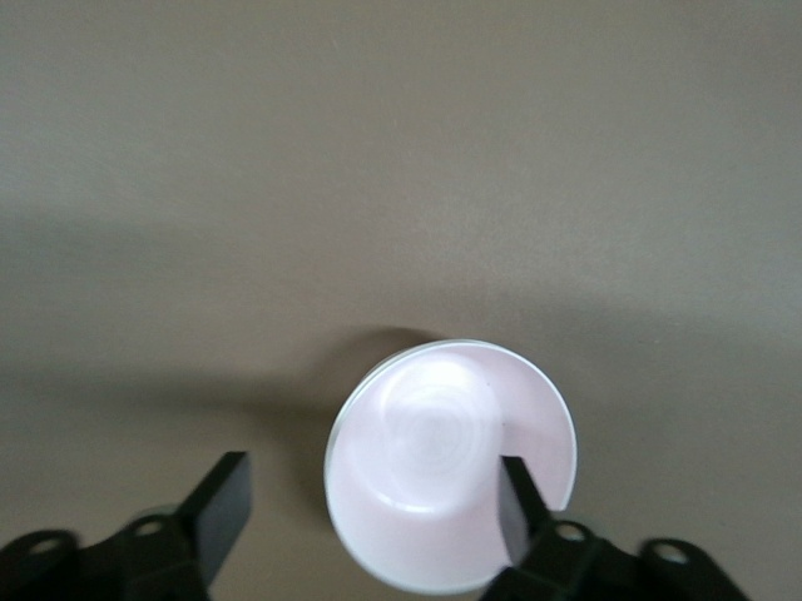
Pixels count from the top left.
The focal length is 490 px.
### Is the pink bowl seen at [451, 468] right of the gripper or left of it?
right

### What depth would a depth sensor at the camera report for the pink bowl seen at [451, 468] in centimetres?
26

